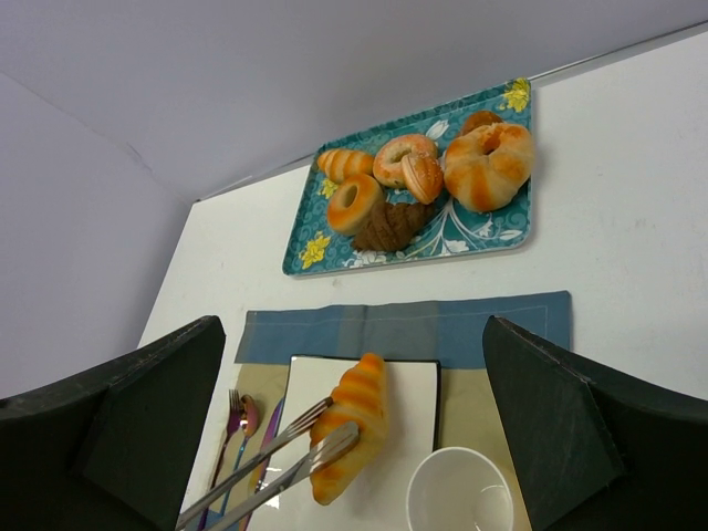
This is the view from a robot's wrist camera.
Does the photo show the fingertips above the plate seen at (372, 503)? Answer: Yes
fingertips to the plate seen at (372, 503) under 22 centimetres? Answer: No
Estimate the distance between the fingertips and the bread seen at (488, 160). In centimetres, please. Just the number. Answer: 40.4
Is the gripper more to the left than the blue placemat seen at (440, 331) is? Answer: Yes
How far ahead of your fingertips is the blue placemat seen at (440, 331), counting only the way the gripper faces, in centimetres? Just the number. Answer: 18.0
